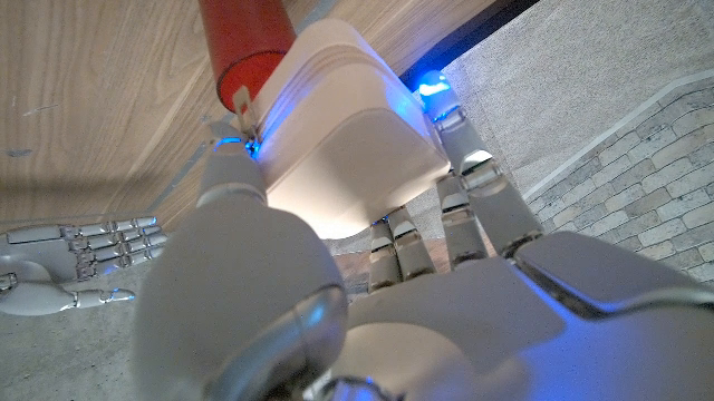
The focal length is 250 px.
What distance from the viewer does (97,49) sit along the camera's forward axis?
0.836 feet

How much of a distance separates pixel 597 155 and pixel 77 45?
0.61 meters

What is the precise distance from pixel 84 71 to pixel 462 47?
0.51 meters

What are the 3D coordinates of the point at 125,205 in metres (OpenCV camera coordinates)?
(-0.545, -0.016, 0.579)

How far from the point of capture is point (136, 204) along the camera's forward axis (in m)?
0.59

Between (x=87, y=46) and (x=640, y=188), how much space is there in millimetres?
651

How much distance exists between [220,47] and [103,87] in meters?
0.24

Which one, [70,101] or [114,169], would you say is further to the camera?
[114,169]

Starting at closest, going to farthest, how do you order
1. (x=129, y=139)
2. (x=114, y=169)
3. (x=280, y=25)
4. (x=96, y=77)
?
(x=280, y=25) < (x=96, y=77) < (x=129, y=139) < (x=114, y=169)

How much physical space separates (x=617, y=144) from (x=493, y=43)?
21.3 cm

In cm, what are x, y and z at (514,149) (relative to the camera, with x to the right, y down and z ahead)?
(24.3, -9.0, 38.4)

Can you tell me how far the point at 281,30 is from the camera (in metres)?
0.18

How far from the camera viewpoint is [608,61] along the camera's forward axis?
1.055 feet

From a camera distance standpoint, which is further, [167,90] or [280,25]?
[167,90]

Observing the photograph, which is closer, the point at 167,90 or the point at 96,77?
the point at 96,77

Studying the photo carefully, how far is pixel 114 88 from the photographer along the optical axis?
30.1 centimetres

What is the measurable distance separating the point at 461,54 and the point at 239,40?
37.6 centimetres

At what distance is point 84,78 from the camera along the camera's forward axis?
0.28 metres

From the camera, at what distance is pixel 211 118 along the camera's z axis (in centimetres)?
40.7

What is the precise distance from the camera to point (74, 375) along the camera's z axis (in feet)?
1.99

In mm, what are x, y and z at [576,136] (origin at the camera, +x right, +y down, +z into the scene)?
(304, -98, 345)

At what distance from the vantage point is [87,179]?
44.2 cm

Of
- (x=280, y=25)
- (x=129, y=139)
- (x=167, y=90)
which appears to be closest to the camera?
(x=280, y=25)
